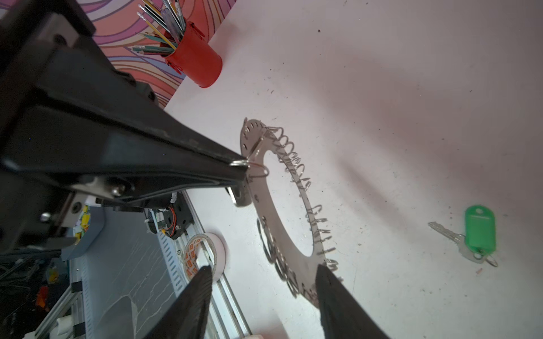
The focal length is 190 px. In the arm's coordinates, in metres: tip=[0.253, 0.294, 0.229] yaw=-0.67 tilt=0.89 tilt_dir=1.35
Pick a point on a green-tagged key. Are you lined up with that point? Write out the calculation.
Green-tagged key: at (479, 215)
Where the gripper would land if it went straight down: (333, 250)
Offset right in the picture ≈ 0.163 m
Offset up in the picture ≈ 0.041 m
Picture right, in the arm's axes = (cos(yaw), sin(yaw)) = (cos(-0.67), sin(-0.67)) = (0.784, -0.621)
Picture up, in the arm's axes = (-sin(yaw), cos(yaw)) = (0.621, 0.784)
Move = offset right × picture right + offset up × picture up = 0.163 × (0.784, -0.621) + 0.041 × (0.621, 0.784) = (0.153, -0.069) m
Goal = tip + move = (0.253, 0.294) + (0.153, -0.069) = (0.406, 0.225) m
Length of the move = √(0.153² + (-0.069)²) = 0.168 m
Lined up (within 0.02 m)? 0.168 ≥ 0.02, so no
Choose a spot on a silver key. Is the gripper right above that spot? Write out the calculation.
Silver key: at (459, 238)
Where the gripper would land if it went straight down: (333, 250)
Offset right in the picture ≈ 0.142 m
Offset up in the picture ≈ 0.018 m
Picture right, in the arm's axes = (cos(yaw), sin(yaw)) = (cos(-0.67), sin(-0.67)) = (0.784, -0.621)
Picture up, in the arm's axes = (-sin(yaw), cos(yaw)) = (0.621, 0.784)
Move = offset right × picture right + offset up × picture up = 0.142 × (0.784, -0.621) + 0.018 × (0.621, 0.784) = (0.123, -0.074) m
Goal = tip + move = (0.253, 0.294) + (0.123, -0.074) = (0.376, 0.220) m
Length of the move = √(0.123² + (-0.074)²) = 0.144 m
Lined up (within 0.02 m)? 0.144 ≥ 0.02, so no
